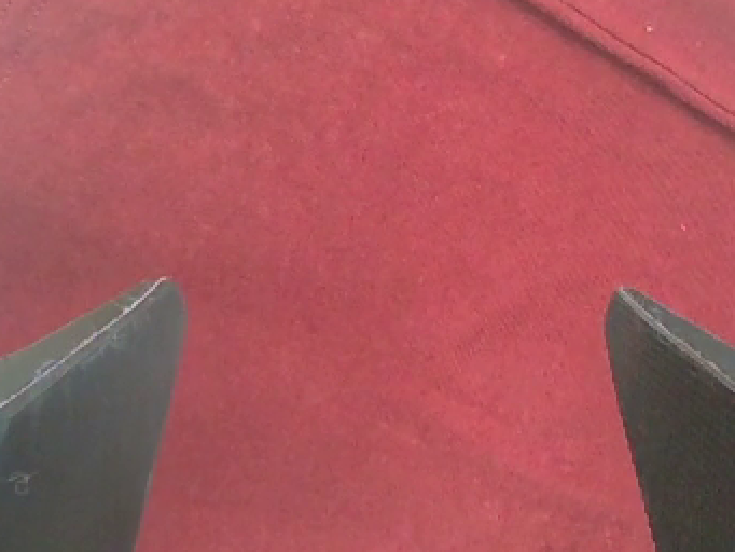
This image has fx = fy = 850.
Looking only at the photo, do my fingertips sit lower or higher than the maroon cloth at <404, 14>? lower
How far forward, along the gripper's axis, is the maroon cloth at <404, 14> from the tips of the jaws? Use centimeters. 11.9 centimeters
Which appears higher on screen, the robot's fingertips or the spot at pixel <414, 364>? the robot's fingertips
